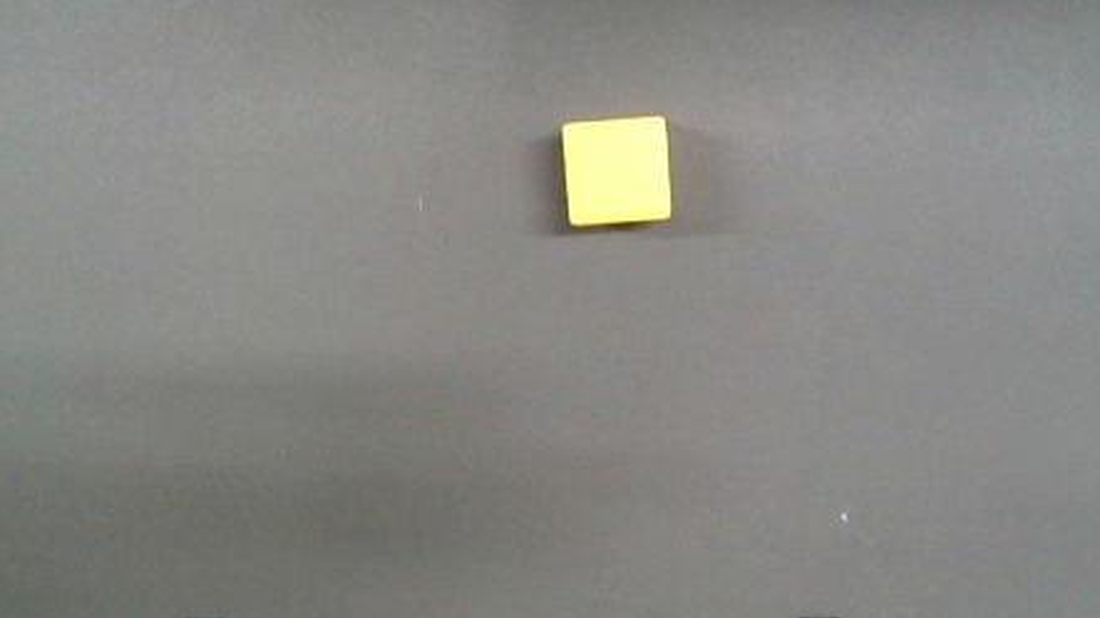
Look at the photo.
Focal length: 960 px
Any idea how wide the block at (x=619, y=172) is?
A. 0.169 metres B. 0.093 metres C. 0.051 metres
C.
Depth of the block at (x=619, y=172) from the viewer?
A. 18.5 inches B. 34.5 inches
A.
